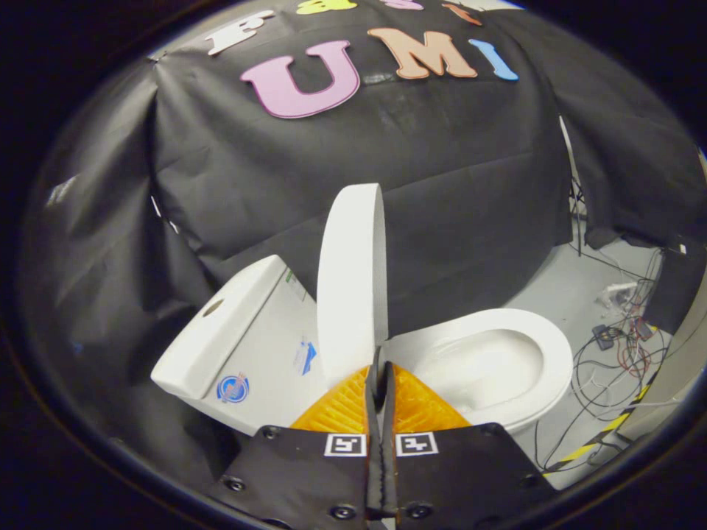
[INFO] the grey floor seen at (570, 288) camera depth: 0.78 metres
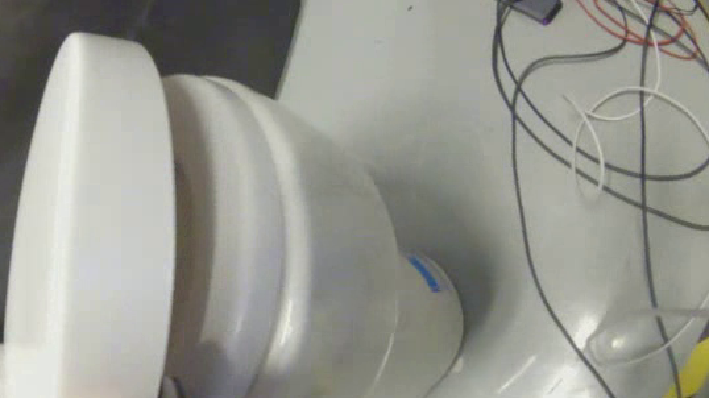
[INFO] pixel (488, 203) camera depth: 0.52 metres
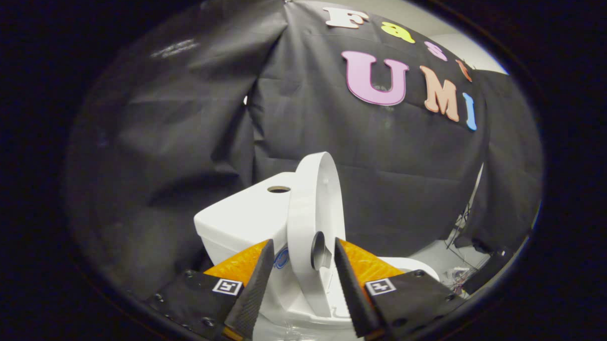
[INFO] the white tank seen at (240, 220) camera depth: 0.17 metres
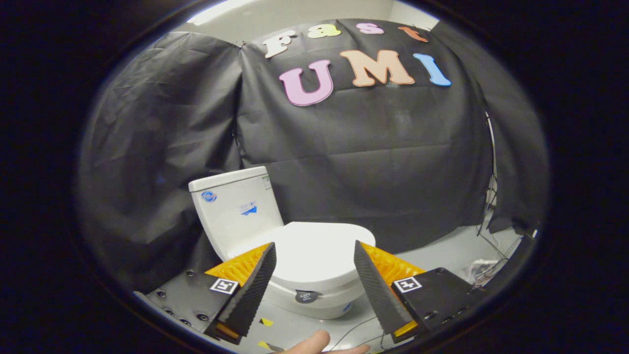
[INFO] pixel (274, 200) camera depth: 0.70 metres
